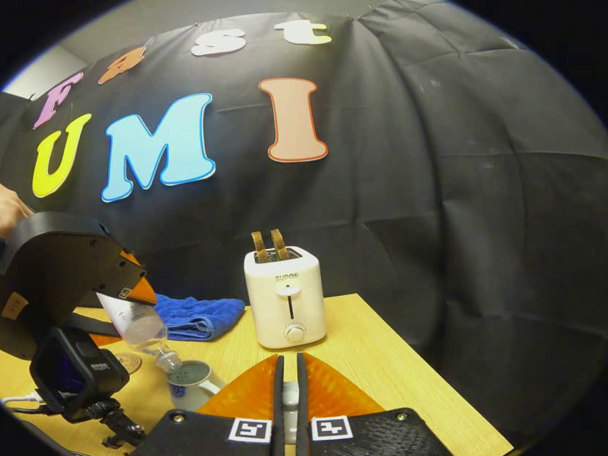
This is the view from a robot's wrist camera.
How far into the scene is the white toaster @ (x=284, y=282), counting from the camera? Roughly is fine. ~35 cm
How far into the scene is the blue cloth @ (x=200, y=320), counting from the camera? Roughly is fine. ~43 cm
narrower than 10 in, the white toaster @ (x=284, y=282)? yes
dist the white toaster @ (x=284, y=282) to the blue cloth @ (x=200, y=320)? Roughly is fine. ~21 cm
